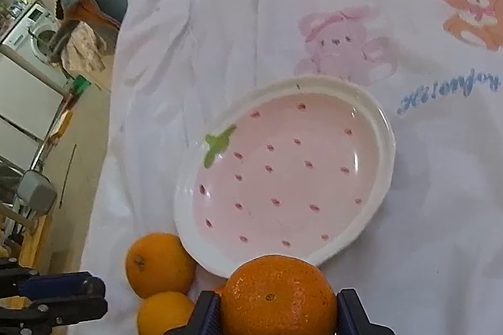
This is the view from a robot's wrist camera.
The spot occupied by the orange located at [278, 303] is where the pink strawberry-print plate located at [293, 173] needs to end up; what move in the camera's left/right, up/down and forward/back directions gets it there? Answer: left by 13 millimeters, down by 63 millimeters and back by 193 millimeters
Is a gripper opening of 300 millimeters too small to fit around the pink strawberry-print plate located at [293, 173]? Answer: no
